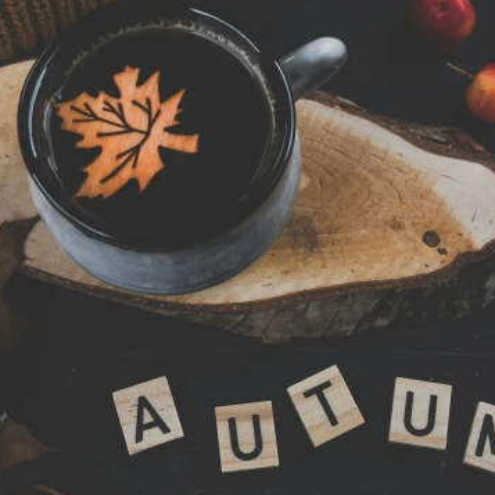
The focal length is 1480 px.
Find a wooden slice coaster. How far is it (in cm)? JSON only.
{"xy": [336, 233], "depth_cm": 49.0}
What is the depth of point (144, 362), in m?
0.510
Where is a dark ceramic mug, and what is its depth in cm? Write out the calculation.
Position in the image: (182, 250)
Edge pixels: (54, 236), (340, 45)
Span in pixels = sqrt((340 - 54)^2 + (236 - 45)^2) = 344 px
Actual span ≈ 10.3 cm
Depth = focal length * actual span / span in pixels = 1480 * 10.3 / 344 = 44.3 cm
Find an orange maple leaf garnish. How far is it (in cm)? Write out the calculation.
Position in the image: (125, 132)
Edge pixels: (75, 193), (182, 89)
Span in pixels = sqrt((182 - 75)^2 + (193 - 89)^2) = 149 px
Actual span ≈ 4.4 cm
Depth = focal length * actual span / span in pixels = 1480 * 4.4 / 149 = 43.7 cm
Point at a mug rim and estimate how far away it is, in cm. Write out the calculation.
Position in the image: (115, 22)
Edge pixels: (18, 100), (293, 128)
Span in pixels = sqrt((293 - 18)^2 + (128 - 100)^2) = 276 px
Actual span ≈ 8.2 cm
Depth = focal length * actual span / span in pixels = 1480 * 8.2 / 276 = 44.0 cm
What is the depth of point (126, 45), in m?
0.450
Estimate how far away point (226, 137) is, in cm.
44.1
